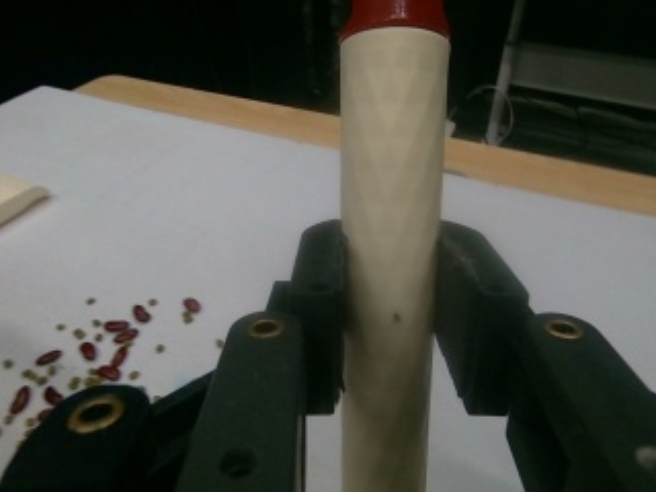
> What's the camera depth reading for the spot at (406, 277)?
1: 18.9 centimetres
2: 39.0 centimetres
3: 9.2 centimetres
3
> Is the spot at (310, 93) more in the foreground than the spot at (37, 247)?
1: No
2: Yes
1
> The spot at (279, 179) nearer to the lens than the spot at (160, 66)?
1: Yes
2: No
1
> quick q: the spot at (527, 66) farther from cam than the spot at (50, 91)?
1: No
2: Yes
2
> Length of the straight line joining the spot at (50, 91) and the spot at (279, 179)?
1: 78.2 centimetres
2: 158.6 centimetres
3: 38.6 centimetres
3
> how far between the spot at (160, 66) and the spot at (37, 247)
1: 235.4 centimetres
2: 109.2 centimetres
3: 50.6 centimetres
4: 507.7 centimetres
2
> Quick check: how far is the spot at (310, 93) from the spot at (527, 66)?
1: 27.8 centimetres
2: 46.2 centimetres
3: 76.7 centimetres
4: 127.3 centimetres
3
